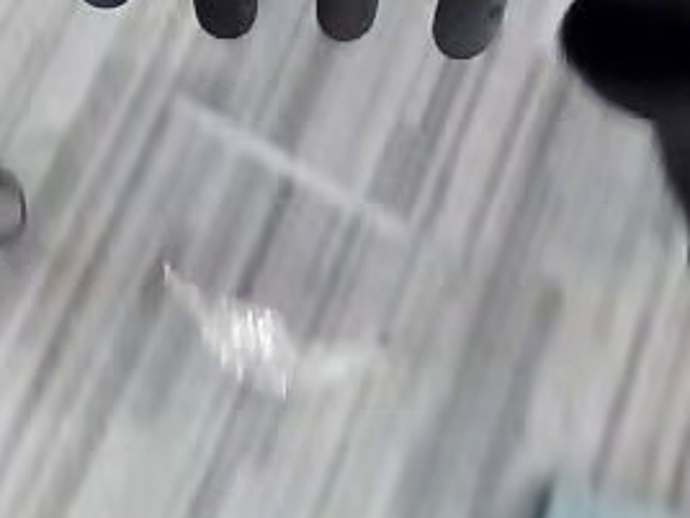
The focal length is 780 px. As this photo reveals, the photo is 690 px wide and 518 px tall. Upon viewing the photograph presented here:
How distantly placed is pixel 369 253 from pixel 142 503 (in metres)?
0.25

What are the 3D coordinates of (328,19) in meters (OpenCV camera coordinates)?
(-0.004, -0.064, 0.202)

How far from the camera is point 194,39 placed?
1.987 feet

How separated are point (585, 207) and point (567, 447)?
221 millimetres

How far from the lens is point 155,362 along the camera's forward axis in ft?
1.95

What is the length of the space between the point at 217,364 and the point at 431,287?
0.19 m

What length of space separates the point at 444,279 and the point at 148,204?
0.26 m

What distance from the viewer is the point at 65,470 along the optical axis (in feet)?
1.88

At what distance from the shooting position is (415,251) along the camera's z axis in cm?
67.1

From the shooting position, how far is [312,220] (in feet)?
2.10

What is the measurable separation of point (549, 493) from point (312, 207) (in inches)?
13.11

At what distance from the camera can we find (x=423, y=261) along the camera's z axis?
0.67 m

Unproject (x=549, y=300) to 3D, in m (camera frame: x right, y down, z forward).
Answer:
(0.189, 0.037, 0.716)

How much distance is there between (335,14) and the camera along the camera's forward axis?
197 millimetres

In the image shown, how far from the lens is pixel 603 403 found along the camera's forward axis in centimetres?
73.2

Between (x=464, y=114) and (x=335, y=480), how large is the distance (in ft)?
1.08

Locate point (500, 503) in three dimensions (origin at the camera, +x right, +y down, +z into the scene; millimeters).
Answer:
(136, 210, 692)

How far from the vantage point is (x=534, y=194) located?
714mm
